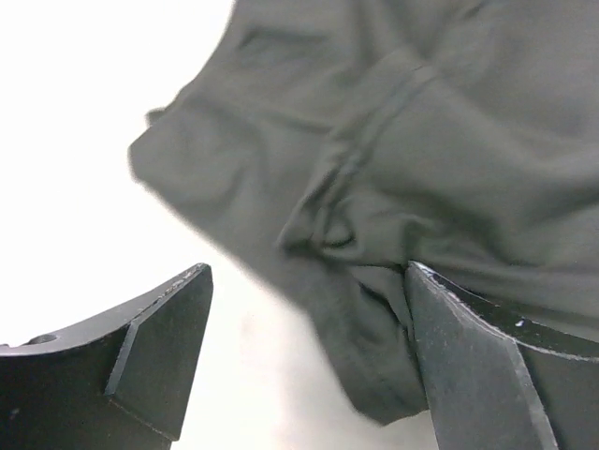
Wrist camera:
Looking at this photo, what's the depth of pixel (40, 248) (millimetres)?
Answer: 244
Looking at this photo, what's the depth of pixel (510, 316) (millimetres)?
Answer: 90
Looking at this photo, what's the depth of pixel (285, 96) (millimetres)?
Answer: 185
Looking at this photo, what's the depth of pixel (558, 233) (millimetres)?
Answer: 127
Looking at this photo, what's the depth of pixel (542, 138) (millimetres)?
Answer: 136
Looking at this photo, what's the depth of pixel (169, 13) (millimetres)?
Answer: 276
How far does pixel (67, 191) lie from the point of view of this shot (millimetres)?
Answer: 257
